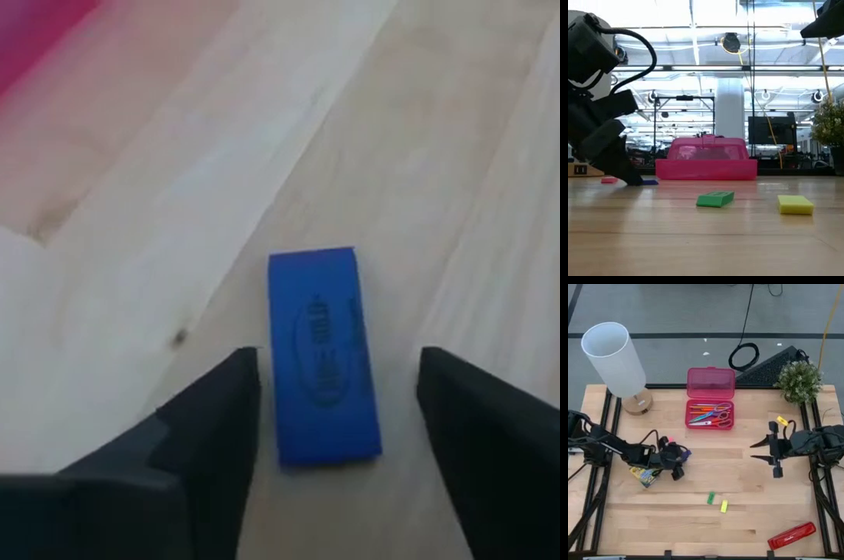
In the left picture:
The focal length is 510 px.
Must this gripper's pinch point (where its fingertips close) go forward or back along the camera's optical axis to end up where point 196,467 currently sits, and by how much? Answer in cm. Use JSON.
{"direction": "back", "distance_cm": 4.6}

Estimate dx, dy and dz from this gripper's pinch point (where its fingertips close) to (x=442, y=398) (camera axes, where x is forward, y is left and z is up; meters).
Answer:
(-0.017, -0.016, -0.002)

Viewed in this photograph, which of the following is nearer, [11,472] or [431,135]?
[11,472]

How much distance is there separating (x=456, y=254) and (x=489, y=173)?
0.024 metres

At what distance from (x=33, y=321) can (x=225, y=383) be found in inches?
2.08

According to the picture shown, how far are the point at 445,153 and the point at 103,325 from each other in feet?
0.294

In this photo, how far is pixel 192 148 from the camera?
129 millimetres

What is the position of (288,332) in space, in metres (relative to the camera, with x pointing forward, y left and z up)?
(0.100, -0.002, -0.010)

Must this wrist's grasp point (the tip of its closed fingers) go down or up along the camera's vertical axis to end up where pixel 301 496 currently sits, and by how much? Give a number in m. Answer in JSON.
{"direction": "down", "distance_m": 0.021}

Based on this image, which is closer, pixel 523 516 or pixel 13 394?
pixel 523 516

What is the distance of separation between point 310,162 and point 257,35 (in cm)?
4.7

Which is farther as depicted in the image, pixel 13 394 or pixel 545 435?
pixel 13 394

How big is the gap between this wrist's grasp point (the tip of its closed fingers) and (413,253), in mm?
31

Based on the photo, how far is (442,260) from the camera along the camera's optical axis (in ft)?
0.363

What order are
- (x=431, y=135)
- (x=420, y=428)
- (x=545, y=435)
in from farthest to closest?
1. (x=431, y=135)
2. (x=420, y=428)
3. (x=545, y=435)

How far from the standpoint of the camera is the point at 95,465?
0.060 meters

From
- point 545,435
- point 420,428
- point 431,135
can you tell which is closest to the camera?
point 545,435

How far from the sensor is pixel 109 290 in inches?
4.50

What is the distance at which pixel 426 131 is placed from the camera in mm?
125

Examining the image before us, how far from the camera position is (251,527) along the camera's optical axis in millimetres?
92

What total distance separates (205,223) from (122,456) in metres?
0.067

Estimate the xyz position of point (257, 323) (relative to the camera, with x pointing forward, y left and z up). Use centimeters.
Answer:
(10.8, 0.5, -0.9)

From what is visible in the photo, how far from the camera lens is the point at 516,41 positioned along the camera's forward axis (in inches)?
5.30

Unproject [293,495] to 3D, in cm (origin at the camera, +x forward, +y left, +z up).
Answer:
(9.4, -0.2, -4.0)

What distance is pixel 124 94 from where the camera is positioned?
0.138 m

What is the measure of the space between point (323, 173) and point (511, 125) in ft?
0.161

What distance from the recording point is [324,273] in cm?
10.5
